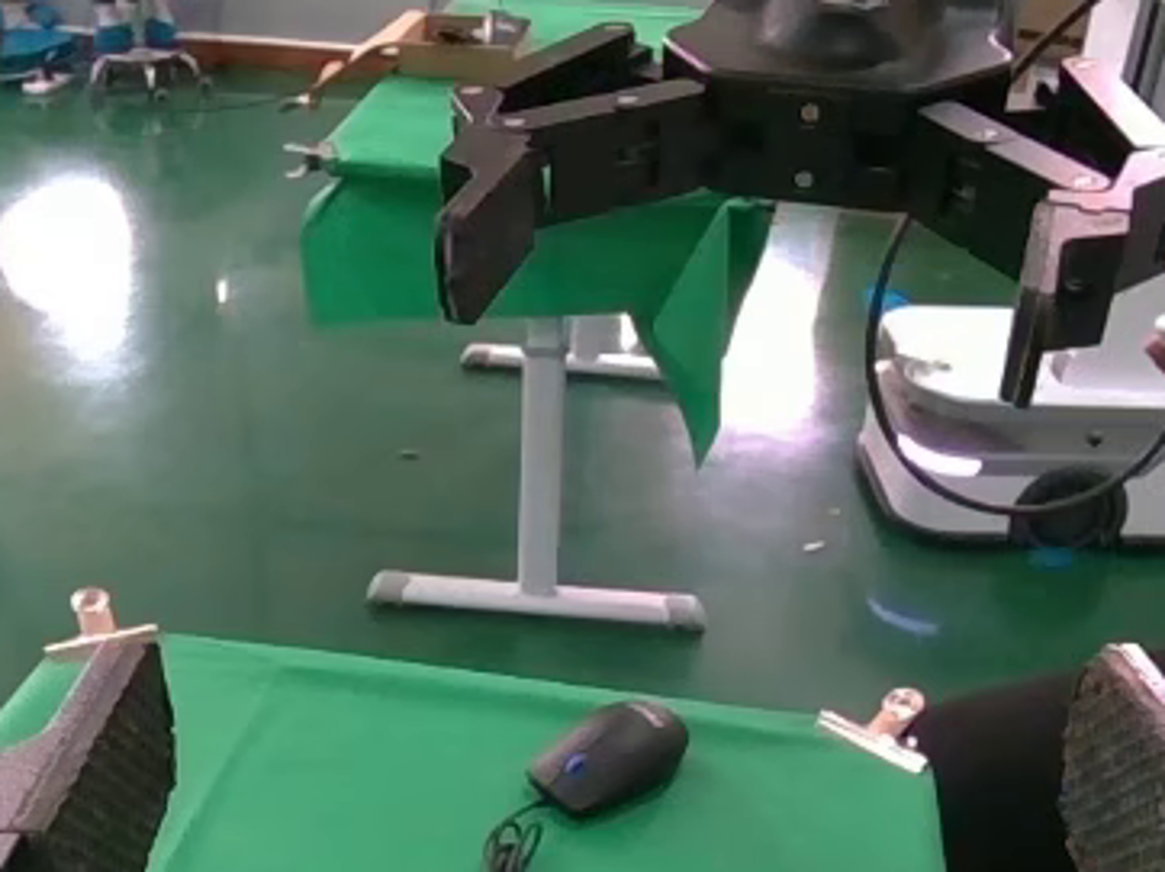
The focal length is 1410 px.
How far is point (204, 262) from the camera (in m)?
3.420
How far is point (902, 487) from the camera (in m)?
2.400
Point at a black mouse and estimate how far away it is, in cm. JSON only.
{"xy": [613, 760], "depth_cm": 81.8}
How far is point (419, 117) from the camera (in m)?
1.918
